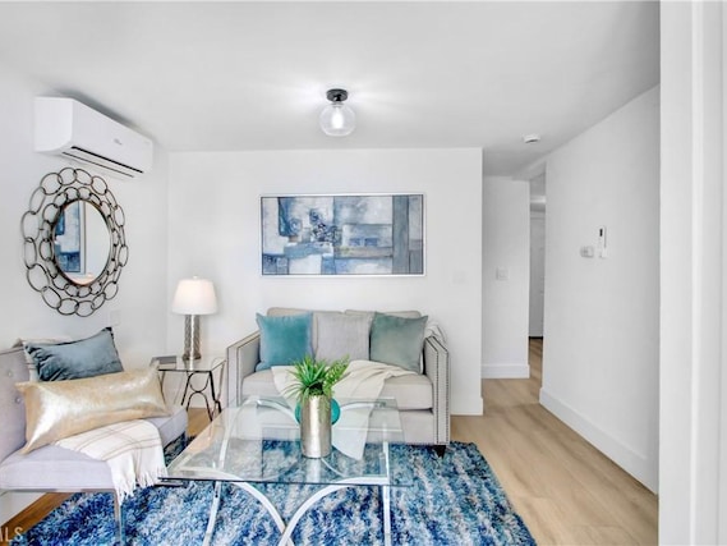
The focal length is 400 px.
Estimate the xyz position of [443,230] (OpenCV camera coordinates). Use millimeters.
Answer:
(698, -369, 3505)

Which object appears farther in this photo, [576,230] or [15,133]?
[576,230]

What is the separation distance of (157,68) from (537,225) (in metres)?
6.93

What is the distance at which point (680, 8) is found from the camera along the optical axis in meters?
1.33

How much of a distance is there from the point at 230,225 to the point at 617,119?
304cm

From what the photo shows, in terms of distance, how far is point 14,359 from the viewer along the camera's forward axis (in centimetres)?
180

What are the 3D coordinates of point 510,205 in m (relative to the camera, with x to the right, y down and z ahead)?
(1.71, -0.79, 4.71)

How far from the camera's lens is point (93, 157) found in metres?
2.32

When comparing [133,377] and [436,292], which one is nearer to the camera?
[133,377]

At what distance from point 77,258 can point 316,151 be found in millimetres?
2011

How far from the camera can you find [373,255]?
11.5 feet

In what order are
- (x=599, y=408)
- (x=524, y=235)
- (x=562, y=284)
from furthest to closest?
(x=524, y=235)
(x=562, y=284)
(x=599, y=408)

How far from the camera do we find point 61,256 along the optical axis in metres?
2.24

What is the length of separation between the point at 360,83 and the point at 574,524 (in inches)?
99.0

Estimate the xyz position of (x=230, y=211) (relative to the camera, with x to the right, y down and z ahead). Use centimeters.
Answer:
(-120, -55, 353)

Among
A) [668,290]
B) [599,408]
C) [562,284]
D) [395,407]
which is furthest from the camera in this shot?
[562,284]

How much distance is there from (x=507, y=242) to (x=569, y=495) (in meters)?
2.99

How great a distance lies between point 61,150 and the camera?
6.90 ft

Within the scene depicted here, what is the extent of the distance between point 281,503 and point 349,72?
2.28m

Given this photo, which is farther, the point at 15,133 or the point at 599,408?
the point at 599,408

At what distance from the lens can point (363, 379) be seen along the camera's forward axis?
8.86 ft

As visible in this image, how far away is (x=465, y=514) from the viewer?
2035 mm

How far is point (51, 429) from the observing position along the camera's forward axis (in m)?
1.67
